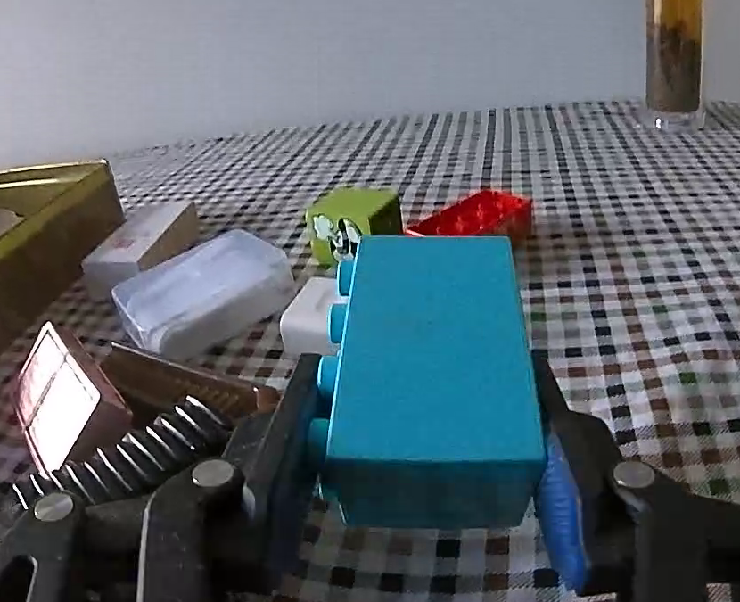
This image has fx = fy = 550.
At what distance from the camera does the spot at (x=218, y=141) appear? 545 millimetres, roughly.
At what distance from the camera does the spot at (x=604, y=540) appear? 69 millimetres, roughly.
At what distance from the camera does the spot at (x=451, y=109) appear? 522 millimetres, roughly.
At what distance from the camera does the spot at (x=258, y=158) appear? 477 millimetres, roughly.
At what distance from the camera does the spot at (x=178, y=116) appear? 568 millimetres, roughly.
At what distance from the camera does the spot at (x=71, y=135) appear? 600 millimetres, roughly.
